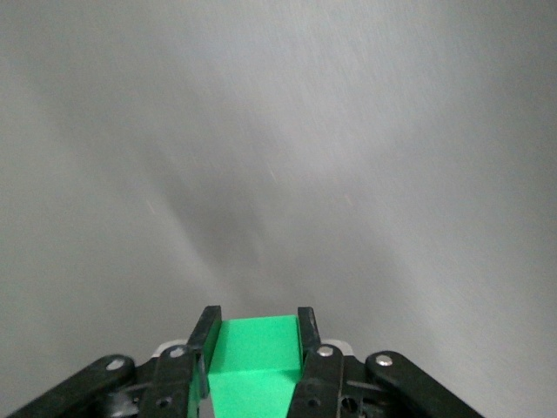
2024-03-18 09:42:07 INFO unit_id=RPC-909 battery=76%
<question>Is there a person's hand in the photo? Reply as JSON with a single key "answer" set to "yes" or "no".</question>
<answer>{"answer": "no"}</answer>
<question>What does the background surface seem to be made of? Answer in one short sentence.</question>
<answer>It seems to be made of brushed metal.</answer>
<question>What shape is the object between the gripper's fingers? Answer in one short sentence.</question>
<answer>It looks like a cube or block.</answer>
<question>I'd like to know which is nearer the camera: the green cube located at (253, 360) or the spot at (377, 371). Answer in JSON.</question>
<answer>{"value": "spot at (377, 371)"}</answer>
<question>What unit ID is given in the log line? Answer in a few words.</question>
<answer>RPC-909</answer>
